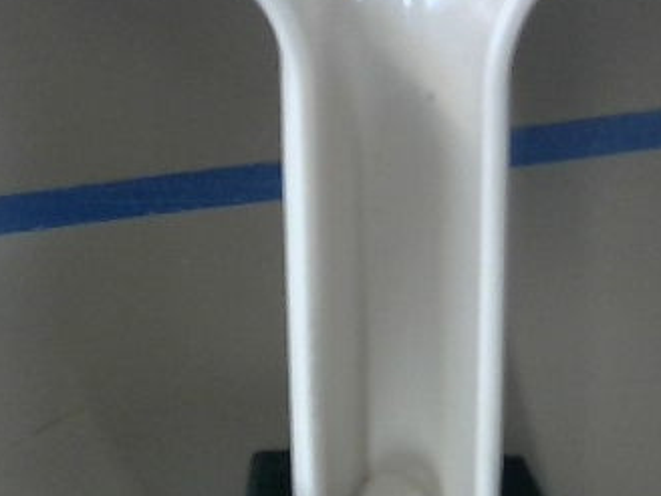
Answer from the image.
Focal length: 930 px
range to the surface at <529, 240>:
22.9 centimetres
camera-nearest of the surface at <279, 19> and the surface at <271, 83>:
The surface at <279, 19>
far object the surface at <635, 456> vs the surface at <510, 494>:
The surface at <635, 456>
the surface at <271, 83>–the surface at <529, 240> distance:
7.3 centimetres
